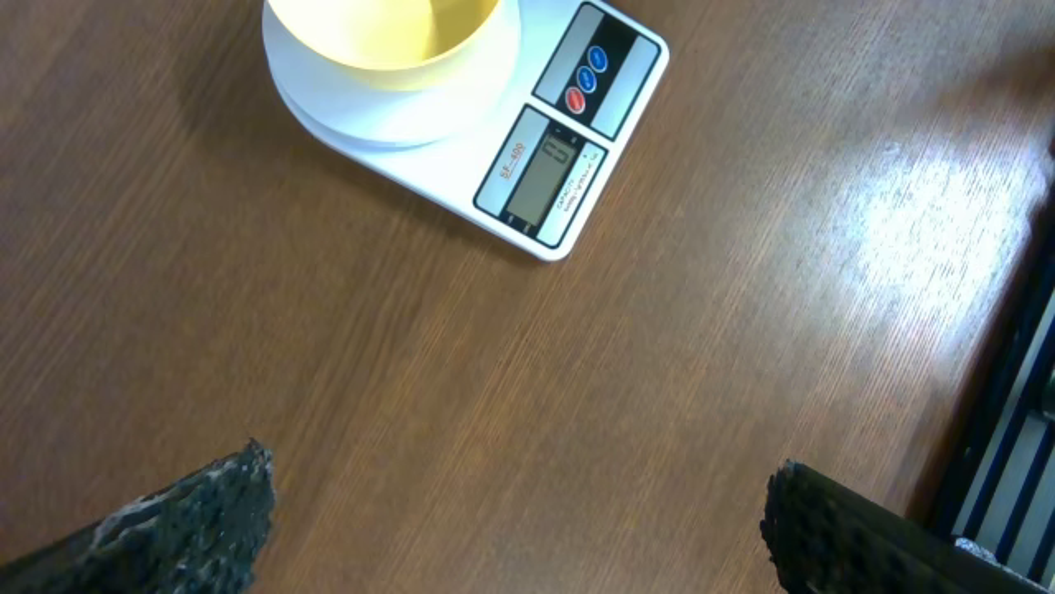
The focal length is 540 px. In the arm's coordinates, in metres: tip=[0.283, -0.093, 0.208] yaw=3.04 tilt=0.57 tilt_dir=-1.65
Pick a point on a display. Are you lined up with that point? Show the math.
Display: pixel (554, 157)
Where the gripper would land: (530, 398)
Offset right in the image ≈ 0.012 m
Offset up in the image ≈ 0.138 m
Image right, in the arm's axes = (cos(yaw), sin(yaw)) = (cos(3.04), sin(3.04)) = (-0.995, 0.101)
Image up, in the arm's axes = (-sin(yaw), cos(yaw)) = (-0.101, -0.995)
Move = offset right · image right + offset up · image up = 0.012 · (-0.995, 0.101) + 0.138 · (-0.101, -0.995) = (-0.026, -0.136) m
Target = tip + move = (0.283, -0.093) + (-0.026, -0.136) = (0.257, -0.229) m
Length of the move = √((-0.026)² + (-0.136)²) = 0.138 m
Lined up (within 0.02 m)? 0.138 ≥ 0.02, so no
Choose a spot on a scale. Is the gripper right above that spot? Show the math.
Scale: pixel (503, 141)
Where the gripper would land: (530, 398)
Offset right in the image ≈ -0.017 m
Offset up in the image ≈ 0.145 m
Image right, in the arm's axes = (cos(yaw), sin(yaw)) = (cos(3.04), sin(3.04)) = (-0.995, 0.101)
Image up, in the arm's axes = (-sin(yaw), cos(yaw)) = (-0.101, -0.995)
Move = offset right · image right + offset up · image up = -0.017 · (-0.995, 0.101) + 0.145 · (-0.101, -0.995) = (0.002, -0.146) m
Target = tip + move = (0.283, -0.093) + (0.002, -0.146) = (0.285, -0.239) m
Length of the move = √(0.002² + (-0.146)²) = 0.146 m
Lined up (within 0.02 m)? 0.146 ≥ 0.02, so no
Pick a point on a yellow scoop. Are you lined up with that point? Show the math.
Yellow scoop: pixel (401, 40)
Where the gripper would land: (530, 398)
Offset right in the image ≈ -0.073 m
Offset up in the image ≈ 0.194 m
Image right, in the arm's axes = (cos(yaw), sin(yaw)) = (cos(3.04), sin(3.04)) = (-0.995, 0.101)
Image up, in the arm's axes = (-sin(yaw), cos(yaw)) = (-0.101, -0.995)
Move = offset right · image right + offset up · image up = -0.073 · (-0.995, 0.101) + 0.194 · (-0.101, -0.995) = (0.053, -0.200) m
Target = tip + move = (0.283, -0.093) + (0.053, -0.200) = (0.336, -0.293) m
Length of the move = √(0.053² + (-0.200)²) = 0.207 m
Lined up (within 0.02 m)? 0.207 ≥ 0.02, so no
